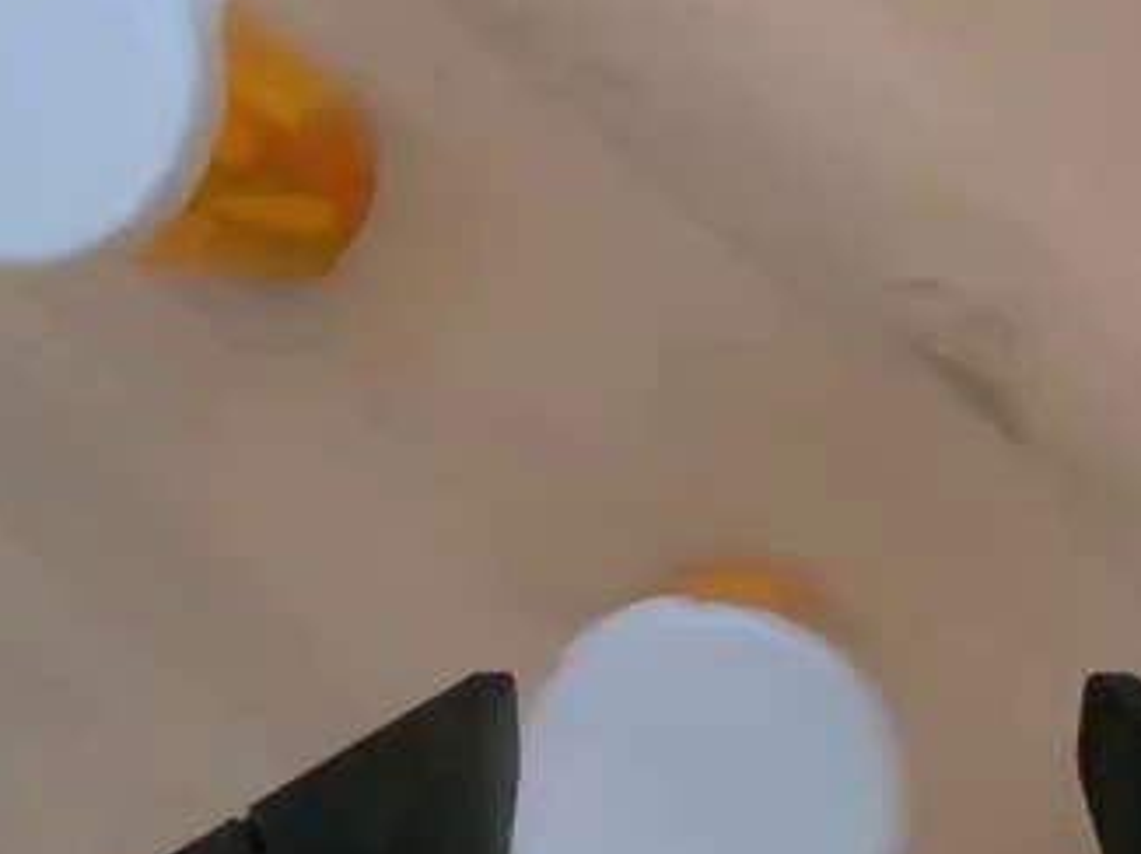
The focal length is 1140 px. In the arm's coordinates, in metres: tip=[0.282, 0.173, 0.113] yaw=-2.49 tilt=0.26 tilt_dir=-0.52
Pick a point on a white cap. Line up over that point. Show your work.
White cap: pixel (715, 789)
Where the gripper would land: (815, 681)
Offset right in the picture ≈ -0.011 m
Offset up in the picture ≈ -0.013 m
Picture right, in the arm's axes = (cos(yaw), sin(yaw)) = (cos(-2.49), sin(-2.49)) = (-0.795, -0.606)
Picture up, in the arm's axes = (-sin(yaw), cos(yaw)) = (0.606, -0.795)
Move = offset right · picture right + offset up · picture up = -0.011 · (-0.795, -0.606) + (-0.013) · (0.606, -0.795) = (0.001, 0.017) m
Goal = tip + move = (0.282, 0.173) + (0.001, 0.017) = (0.283, 0.190) m
Distance to move = √(0.001² + 0.017²) = 0.017 m
Already lined up (within 0.02 m)? 0.017 < 0.02, so yes
